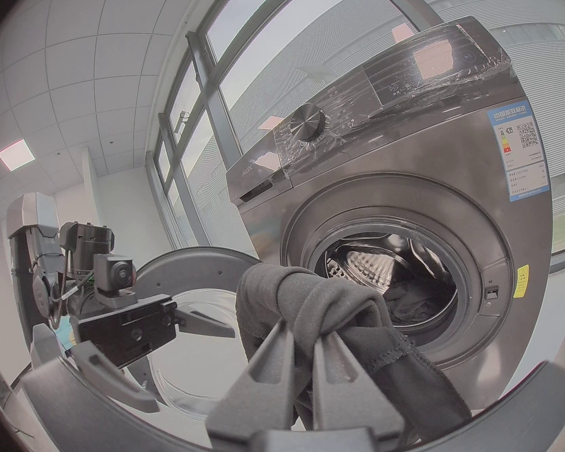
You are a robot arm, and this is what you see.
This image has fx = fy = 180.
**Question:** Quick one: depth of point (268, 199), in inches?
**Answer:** 14.6 inches.

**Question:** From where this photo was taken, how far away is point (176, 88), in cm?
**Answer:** 186.3 centimetres.

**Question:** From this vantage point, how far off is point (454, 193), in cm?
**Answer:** 15.3 centimetres.

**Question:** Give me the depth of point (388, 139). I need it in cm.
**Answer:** 18.3 centimetres.

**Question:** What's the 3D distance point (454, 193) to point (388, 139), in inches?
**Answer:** 4.3 inches.

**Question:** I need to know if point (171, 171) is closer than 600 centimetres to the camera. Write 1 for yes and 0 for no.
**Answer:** 1

